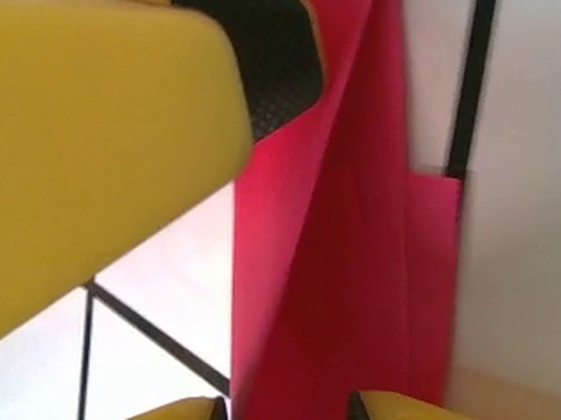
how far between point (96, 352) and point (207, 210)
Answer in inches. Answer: From point (96, 352) to point (207, 210) it is 2.4 inches.
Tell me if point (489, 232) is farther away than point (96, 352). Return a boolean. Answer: false
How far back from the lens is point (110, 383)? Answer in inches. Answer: From where the picture was taken, point (110, 383) is about 6.9 inches away.
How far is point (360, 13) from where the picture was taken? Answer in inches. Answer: The distance from the camera to point (360, 13) is 4.0 inches.
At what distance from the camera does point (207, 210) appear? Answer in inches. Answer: The picture puts point (207, 210) at a depth of 5.5 inches.
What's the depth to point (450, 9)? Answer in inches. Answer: The camera is separated from point (450, 9) by 3.7 inches.
